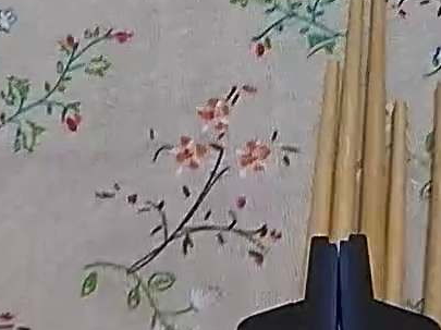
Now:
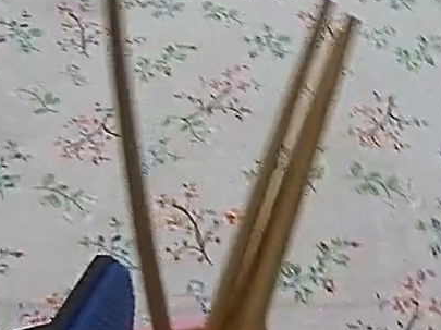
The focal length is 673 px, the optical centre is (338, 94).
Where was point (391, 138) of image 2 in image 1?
out of view
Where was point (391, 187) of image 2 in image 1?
out of view
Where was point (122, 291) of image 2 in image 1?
on the gripper
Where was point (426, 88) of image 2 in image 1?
out of view
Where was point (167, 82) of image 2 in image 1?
out of view
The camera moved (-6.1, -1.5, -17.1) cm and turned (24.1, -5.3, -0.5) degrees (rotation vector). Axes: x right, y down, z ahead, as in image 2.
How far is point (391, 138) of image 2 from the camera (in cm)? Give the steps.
Same point in image 1: out of view, so can't triangulate
Depth ≈ 44.7 cm
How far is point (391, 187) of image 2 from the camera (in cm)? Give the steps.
Same point in image 1: out of view, so can't triangulate
Depth ≈ 41.5 cm
